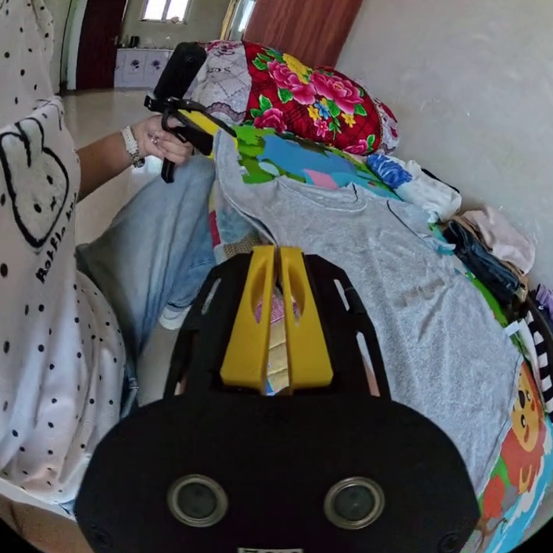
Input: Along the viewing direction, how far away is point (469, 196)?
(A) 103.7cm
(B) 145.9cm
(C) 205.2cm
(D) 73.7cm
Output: D
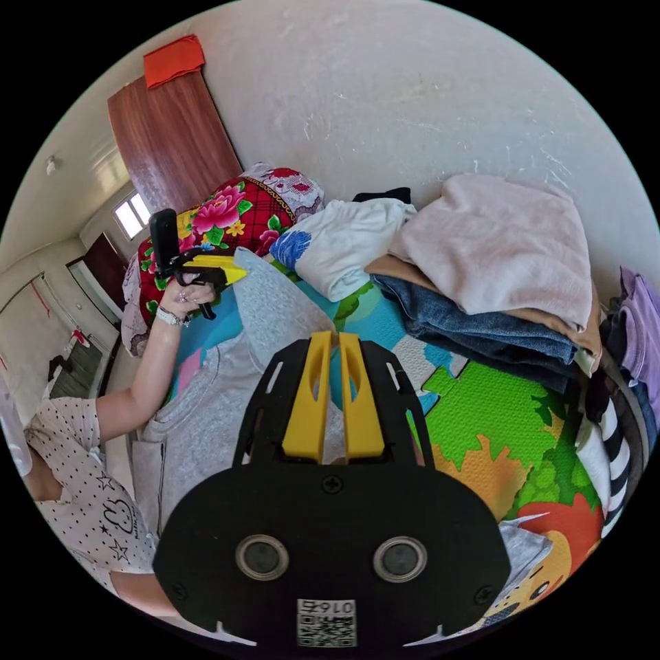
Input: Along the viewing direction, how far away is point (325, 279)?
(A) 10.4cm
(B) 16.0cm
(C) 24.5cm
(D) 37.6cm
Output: D
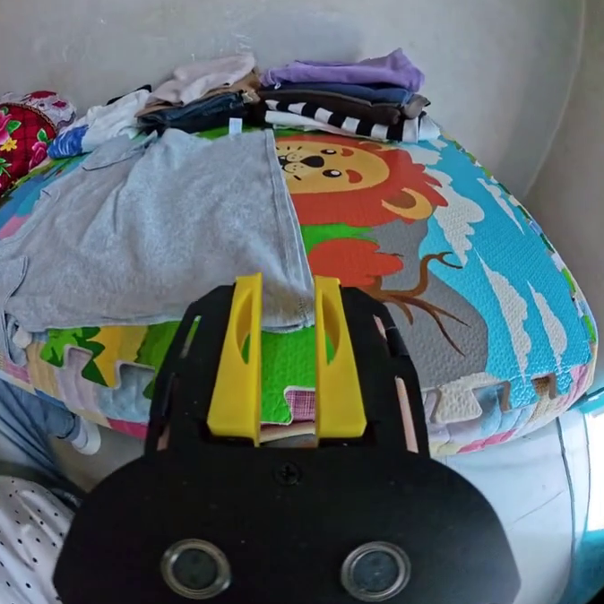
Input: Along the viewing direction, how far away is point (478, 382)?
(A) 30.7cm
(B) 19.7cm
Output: B
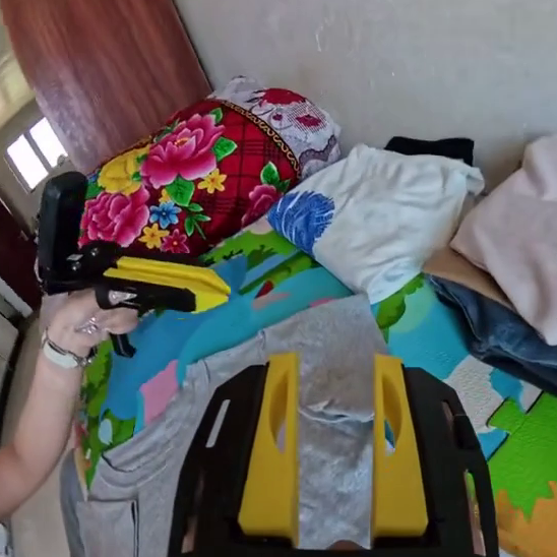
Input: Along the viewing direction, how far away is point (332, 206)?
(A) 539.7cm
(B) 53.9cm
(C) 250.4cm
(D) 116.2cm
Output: B
